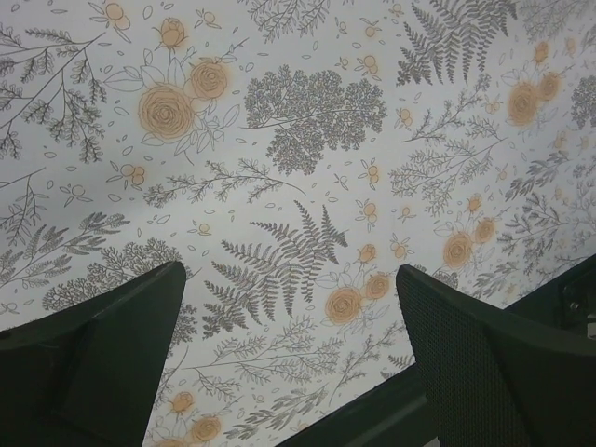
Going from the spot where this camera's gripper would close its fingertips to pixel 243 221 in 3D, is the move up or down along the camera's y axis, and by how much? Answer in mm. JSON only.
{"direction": "up", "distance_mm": 23}

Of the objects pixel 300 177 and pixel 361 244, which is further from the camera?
pixel 361 244

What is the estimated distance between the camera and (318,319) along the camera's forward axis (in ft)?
1.173

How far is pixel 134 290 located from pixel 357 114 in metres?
0.268

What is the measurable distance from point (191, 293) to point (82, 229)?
97 mm

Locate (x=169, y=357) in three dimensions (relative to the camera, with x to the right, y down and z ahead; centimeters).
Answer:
(-10.4, 11.2, 31.2)

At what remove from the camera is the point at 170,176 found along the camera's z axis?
28.1 cm

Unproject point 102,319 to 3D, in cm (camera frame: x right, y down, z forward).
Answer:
(-4.5, 2.3, 8.8)

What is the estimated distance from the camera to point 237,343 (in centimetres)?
33.2

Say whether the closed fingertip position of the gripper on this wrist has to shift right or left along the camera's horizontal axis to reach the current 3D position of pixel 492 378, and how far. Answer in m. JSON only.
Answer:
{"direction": "right", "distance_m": 0.045}

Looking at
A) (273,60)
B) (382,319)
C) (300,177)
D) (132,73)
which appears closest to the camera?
(132,73)

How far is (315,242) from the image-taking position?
0.338m

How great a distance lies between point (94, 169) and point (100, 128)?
2.9 centimetres

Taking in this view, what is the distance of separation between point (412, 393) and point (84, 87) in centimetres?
44.4

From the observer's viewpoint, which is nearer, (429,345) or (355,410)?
(429,345)

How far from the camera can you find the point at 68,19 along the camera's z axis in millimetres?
238

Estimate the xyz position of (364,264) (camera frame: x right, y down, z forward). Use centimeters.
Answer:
(7.3, 3.8, 36.2)

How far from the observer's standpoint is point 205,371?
327 mm

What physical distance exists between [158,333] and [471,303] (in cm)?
9.9

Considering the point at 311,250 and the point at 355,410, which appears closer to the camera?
the point at 311,250

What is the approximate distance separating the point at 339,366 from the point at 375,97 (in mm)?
268

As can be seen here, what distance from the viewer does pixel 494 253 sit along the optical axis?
0.423 metres

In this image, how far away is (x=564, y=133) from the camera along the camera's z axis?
422 mm

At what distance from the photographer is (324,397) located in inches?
15.00

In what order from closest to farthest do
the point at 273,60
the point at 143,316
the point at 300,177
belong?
1. the point at 143,316
2. the point at 273,60
3. the point at 300,177

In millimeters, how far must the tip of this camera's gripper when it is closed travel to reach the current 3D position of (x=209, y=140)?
172

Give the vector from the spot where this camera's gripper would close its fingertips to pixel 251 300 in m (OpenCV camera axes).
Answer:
(-0.033, 0.048, 0.178)
